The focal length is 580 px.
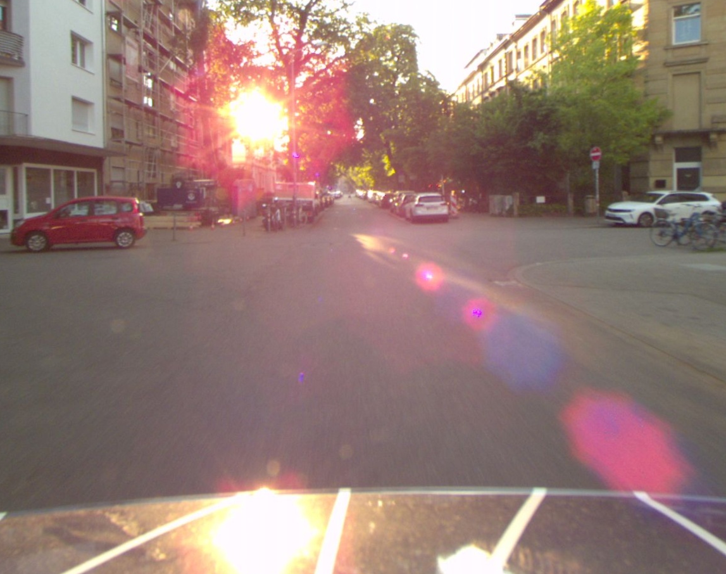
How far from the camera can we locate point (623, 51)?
30.8 meters

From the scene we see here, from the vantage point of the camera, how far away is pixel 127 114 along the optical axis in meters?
28.9

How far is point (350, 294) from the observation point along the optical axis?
9591 mm

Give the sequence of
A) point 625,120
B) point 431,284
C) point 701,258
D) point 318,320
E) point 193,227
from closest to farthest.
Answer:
point 318,320 → point 431,284 → point 701,258 → point 193,227 → point 625,120

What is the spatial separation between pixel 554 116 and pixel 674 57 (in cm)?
738

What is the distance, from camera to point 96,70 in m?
24.6

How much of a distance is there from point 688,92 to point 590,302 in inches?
964

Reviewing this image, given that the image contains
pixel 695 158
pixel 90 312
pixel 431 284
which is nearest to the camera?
pixel 90 312

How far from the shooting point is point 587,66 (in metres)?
26.1

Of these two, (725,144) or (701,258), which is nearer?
(701,258)

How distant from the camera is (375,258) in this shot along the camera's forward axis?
13.9 metres

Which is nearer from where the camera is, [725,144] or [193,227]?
[193,227]

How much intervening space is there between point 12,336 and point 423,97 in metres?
40.2

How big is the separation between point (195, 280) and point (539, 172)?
73.4 feet

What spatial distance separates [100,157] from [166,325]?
21200mm

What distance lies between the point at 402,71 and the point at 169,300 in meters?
46.6

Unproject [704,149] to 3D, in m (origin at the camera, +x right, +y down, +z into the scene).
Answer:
(16.35, -6.66, 27.55)

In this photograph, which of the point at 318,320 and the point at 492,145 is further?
the point at 492,145

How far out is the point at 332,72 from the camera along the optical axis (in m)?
34.4

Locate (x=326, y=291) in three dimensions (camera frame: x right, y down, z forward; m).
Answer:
(-0.65, 0.04, 9.84)

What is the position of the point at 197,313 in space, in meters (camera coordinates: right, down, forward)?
(-2.35, 0.34, 8.16)

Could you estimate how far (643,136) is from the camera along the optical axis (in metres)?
29.4

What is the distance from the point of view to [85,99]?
78.0 ft
